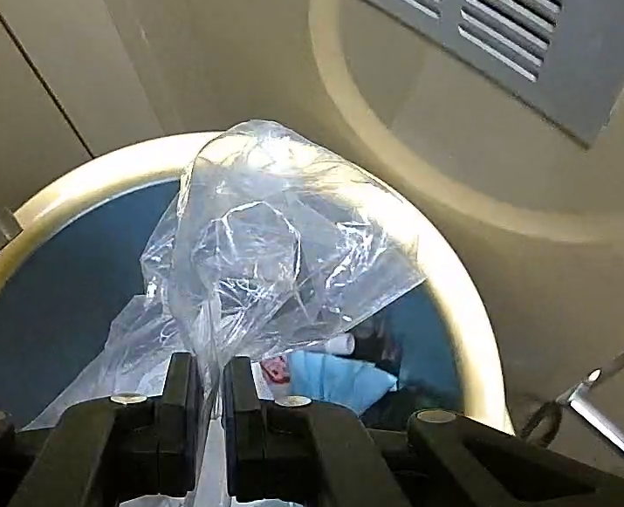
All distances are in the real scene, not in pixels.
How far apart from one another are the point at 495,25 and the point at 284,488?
15.2 centimetres

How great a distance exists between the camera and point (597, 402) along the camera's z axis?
33.7 centimetres

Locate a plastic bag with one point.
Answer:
(270, 236)

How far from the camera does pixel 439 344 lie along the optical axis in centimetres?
32.0

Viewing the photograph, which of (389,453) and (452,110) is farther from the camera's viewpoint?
(452,110)

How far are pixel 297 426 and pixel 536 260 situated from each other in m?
0.210

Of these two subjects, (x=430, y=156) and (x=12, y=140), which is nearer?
(x=430, y=156)

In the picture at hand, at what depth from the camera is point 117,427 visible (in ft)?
0.298

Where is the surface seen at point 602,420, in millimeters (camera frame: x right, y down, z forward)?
(169, 95, 342)

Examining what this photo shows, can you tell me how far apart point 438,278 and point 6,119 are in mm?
332

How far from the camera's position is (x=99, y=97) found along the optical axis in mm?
507

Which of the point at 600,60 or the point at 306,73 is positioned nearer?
the point at 600,60

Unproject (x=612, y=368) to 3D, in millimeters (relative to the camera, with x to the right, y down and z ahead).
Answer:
(150, 57, 297)

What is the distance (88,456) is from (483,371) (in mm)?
235

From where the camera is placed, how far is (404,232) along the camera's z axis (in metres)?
0.313

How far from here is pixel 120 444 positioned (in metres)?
0.090

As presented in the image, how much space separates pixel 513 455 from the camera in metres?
0.084

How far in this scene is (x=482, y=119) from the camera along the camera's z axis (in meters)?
0.234

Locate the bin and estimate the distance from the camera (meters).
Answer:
[445,263], 0.307 meters
